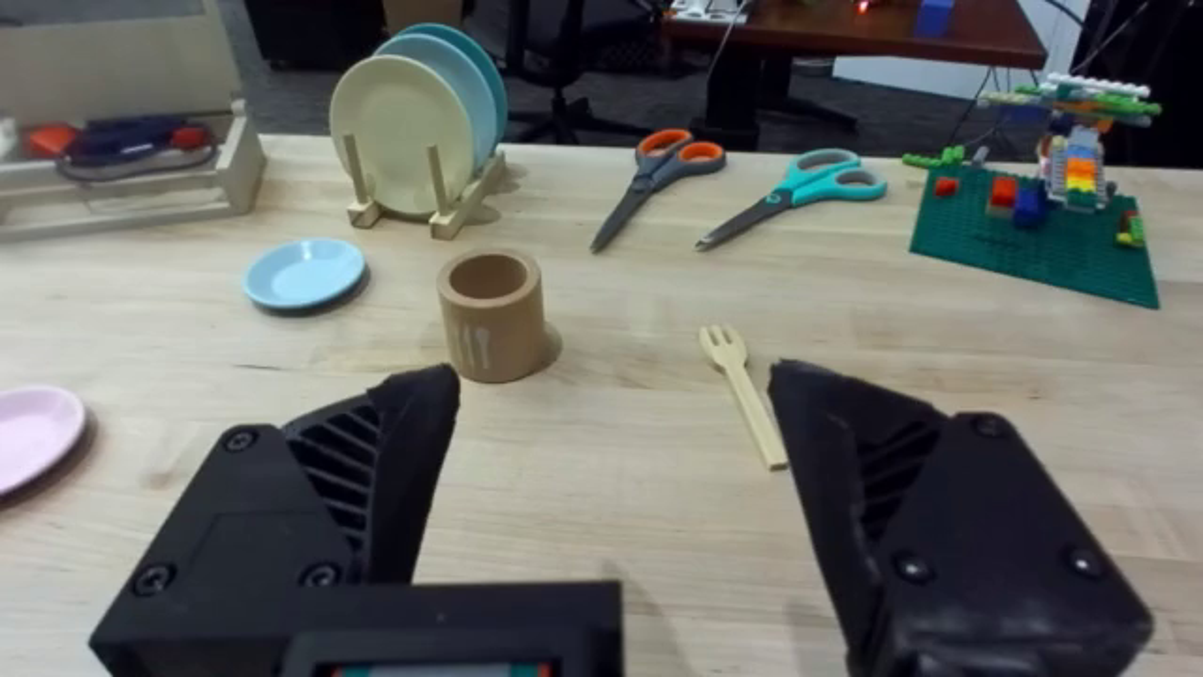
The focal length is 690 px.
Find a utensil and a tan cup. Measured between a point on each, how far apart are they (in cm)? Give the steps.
Utensil: at (824, 177), depth ≈ 57.8 cm
Tan cup: at (491, 281), depth ≈ 41.2 cm
Offset across the image ≈ 27.0 cm
Depth offset = 57.8 - 41.2 = 16.6 cm
Straight-line distance = sqrt(offset across the image^2 + depth offset^2) = sqrt(27.0^2 + 16.6^2) = 31.7 cm
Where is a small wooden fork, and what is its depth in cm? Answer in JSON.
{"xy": [720, 339], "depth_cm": 43.4}
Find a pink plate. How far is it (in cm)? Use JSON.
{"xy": [44, 414], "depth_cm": 37.6}
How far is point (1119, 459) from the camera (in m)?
0.36
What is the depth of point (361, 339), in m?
0.43
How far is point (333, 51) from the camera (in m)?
3.09
